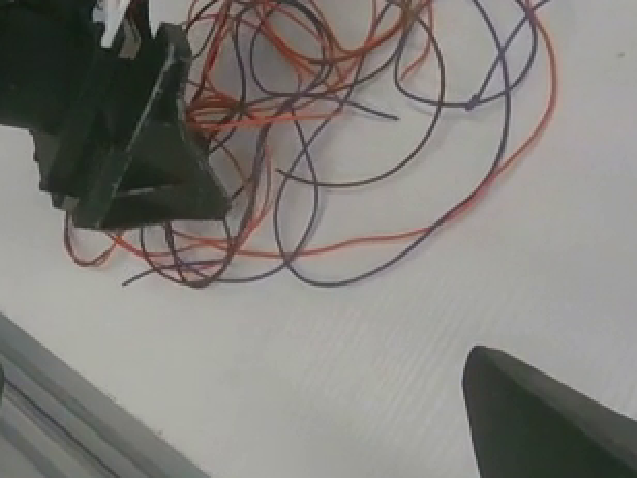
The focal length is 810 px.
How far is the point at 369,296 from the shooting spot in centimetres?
38.3

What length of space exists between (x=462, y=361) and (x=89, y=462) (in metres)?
0.21

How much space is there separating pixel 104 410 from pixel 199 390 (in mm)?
63

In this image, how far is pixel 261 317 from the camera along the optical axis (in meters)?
0.40

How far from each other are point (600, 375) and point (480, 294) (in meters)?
0.06

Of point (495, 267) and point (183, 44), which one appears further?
point (495, 267)

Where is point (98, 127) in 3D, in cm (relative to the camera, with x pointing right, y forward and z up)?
(-9.1, 32.8, 4.6)

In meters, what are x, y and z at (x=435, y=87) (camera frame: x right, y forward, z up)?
(0.056, 0.404, 0.073)

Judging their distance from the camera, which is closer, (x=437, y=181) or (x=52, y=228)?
(x=437, y=181)

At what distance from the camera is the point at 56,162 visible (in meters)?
0.33

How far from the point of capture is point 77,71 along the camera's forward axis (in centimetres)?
31.6

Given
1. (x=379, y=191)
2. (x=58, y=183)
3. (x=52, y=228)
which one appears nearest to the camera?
(x=58, y=183)

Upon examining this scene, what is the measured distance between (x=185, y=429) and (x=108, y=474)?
5.3 centimetres

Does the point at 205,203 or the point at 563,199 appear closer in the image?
the point at 563,199

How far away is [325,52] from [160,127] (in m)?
0.13

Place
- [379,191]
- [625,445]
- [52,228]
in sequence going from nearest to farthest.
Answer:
[625,445]
[379,191]
[52,228]

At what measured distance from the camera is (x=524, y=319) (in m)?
0.35

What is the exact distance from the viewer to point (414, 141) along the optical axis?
0.40 metres

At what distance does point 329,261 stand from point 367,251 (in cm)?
2.0

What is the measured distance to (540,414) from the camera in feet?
0.39

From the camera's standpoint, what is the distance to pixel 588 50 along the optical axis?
378 mm

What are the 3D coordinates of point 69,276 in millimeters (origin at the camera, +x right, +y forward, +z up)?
(-148, 467, -22)

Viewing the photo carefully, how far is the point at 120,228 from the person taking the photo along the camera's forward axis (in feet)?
1.23
